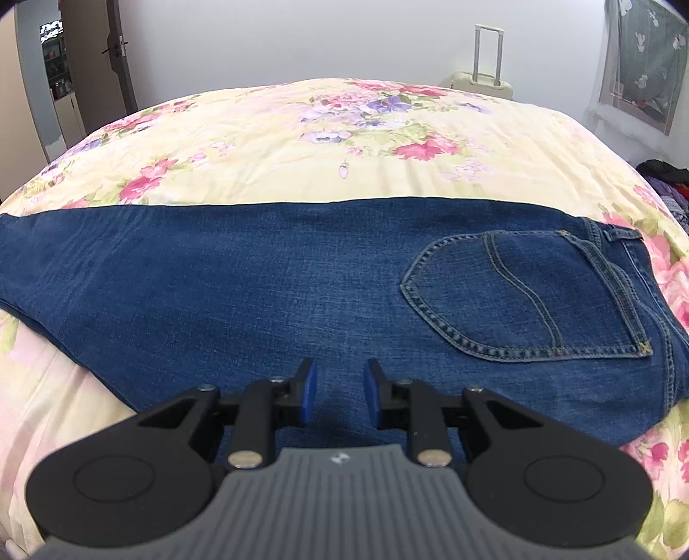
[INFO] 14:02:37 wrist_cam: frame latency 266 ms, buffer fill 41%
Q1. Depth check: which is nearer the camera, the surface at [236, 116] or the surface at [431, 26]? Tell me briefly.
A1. I'd say the surface at [236, 116].

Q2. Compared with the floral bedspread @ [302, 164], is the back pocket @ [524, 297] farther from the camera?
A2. No.

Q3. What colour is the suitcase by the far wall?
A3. Pale cream

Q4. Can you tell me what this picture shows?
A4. A pair of blue jeans lies folded lengthwise on a bed with a floral cover, seen from above a robot gripper, with a pale suitcase and an open door in the background.

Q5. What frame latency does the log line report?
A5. The log line reports a frame latency of 266 ms.

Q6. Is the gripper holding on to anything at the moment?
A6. No, its jaws are open and nothing is between them.

